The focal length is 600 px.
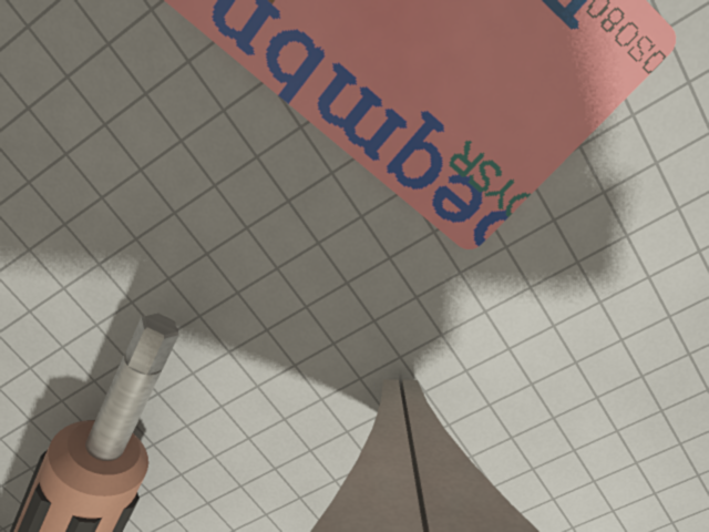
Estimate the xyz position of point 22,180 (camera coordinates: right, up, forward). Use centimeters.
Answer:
(-6.8, 1.8, 12.4)

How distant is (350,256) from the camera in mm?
126

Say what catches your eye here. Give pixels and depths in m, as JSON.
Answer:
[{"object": "screwdriver", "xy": [101, 457], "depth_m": 0.130}]

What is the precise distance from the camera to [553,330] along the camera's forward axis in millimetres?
130

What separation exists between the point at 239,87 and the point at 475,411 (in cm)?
8.8

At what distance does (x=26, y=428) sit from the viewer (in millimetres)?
148

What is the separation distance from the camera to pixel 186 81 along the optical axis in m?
0.115

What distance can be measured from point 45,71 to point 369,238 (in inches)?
2.77

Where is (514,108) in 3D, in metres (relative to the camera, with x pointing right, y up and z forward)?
(0.030, 0.029, 0.112)

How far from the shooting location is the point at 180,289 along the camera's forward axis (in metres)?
0.131

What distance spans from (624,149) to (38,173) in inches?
4.58

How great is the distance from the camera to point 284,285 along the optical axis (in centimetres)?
13.0

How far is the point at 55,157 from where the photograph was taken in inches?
4.79

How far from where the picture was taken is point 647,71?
0.357 ft
